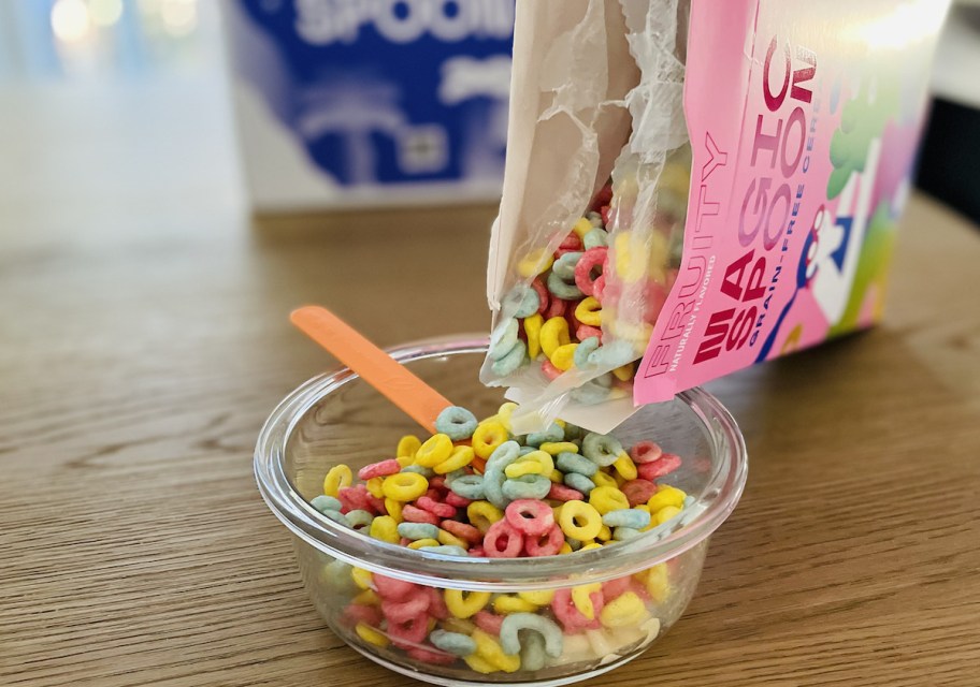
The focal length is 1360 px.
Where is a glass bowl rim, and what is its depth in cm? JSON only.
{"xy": [486, 567], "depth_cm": 38.0}
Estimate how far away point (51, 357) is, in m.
0.63
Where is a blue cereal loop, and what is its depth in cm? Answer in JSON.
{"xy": [534, 627], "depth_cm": 39.0}
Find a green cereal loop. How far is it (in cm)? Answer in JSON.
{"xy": [498, 471], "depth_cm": 42.3}
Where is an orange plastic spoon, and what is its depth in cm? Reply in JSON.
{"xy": [371, 365], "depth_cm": 48.6}
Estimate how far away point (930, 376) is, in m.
0.59
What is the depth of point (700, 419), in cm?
46.1
